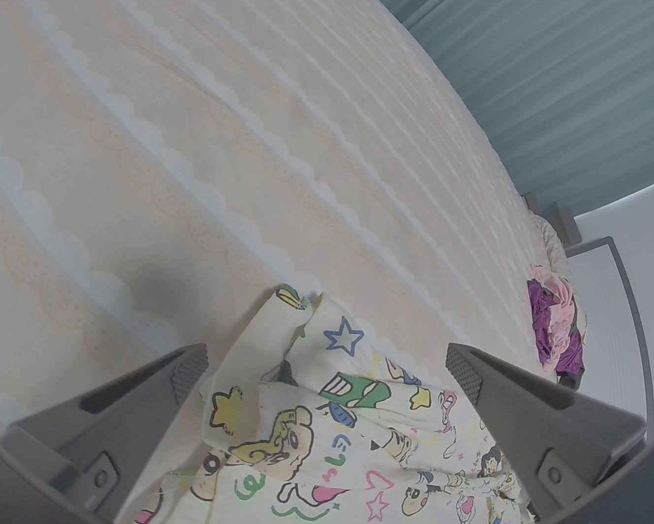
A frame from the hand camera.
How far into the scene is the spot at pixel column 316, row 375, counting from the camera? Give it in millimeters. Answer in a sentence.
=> In camera coordinates, the spot at pixel column 316, row 375 has a depth of 151 mm.
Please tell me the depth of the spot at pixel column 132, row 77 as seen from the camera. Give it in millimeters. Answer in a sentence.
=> The spot at pixel column 132, row 77 sits 120 mm from the camera.
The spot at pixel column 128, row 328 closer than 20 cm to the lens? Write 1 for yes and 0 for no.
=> 1
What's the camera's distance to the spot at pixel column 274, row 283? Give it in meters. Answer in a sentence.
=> Looking through the camera, the spot at pixel column 274, row 283 is about 0.159 m away.
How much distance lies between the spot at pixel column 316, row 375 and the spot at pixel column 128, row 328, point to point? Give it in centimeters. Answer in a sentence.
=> The segment joining the spot at pixel column 316, row 375 and the spot at pixel column 128, row 328 has a length of 10.6 cm.
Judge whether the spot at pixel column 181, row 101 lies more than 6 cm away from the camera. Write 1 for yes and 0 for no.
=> 1
